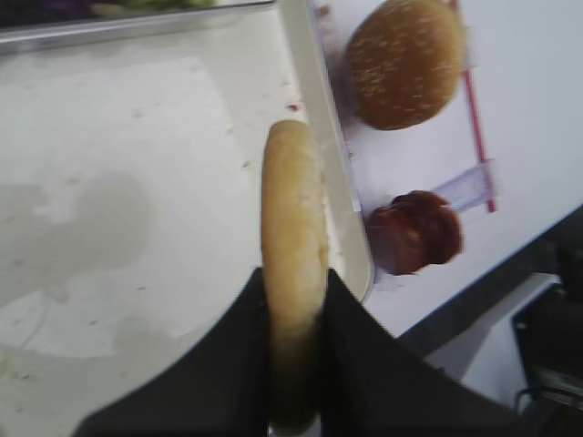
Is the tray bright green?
No, the tray is off-white.
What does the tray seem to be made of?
It looks like it is made of smooth plastic.
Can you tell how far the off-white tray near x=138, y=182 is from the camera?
0.272 m
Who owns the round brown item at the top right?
The photo doesn't show who owns it, so I can't tell.
